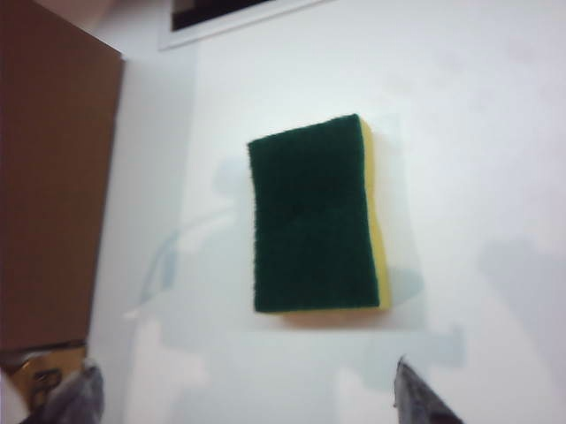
**Question:** What is the distance that the fingertips are from the sponge? (in inches) Round it.
**Answer:** 5

